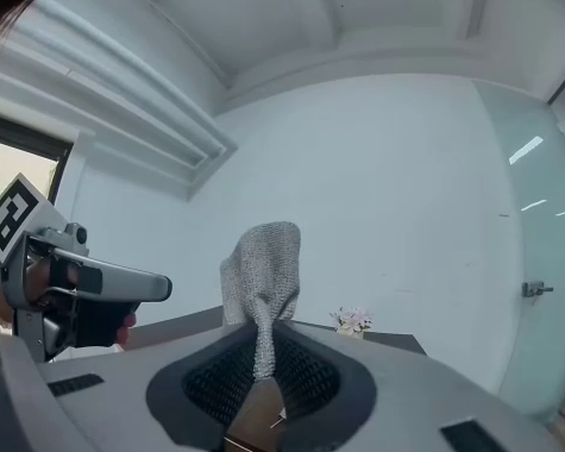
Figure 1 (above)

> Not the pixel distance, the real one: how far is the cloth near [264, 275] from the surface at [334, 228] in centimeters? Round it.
104 centimetres
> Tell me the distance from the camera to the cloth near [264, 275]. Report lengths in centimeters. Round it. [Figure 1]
12 centimetres
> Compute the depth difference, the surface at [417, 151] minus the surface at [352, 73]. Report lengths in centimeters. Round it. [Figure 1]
-31 centimetres
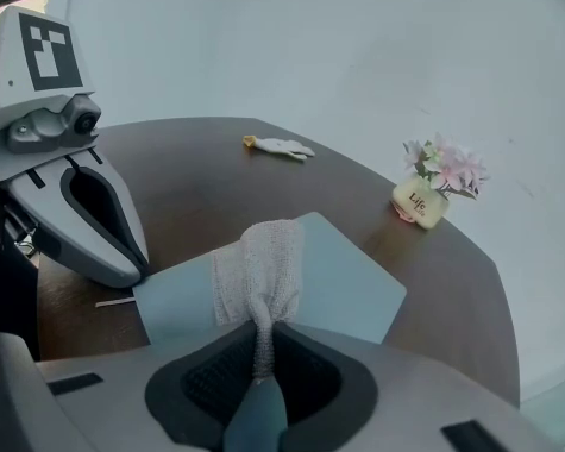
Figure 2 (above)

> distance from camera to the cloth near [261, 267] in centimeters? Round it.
12 centimetres
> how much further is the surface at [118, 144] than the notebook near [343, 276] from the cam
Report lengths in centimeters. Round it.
16 centimetres
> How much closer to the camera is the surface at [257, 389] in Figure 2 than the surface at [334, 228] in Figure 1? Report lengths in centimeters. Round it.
100 centimetres
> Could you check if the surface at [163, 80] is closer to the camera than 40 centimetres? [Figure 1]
No
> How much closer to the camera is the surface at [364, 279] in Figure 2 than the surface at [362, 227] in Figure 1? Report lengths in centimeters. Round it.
86 centimetres
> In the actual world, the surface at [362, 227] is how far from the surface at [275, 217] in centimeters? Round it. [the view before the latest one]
57 centimetres
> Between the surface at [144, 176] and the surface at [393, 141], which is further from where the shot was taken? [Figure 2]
The surface at [393, 141]
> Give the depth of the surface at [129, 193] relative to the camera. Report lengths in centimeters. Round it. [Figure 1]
107 centimetres
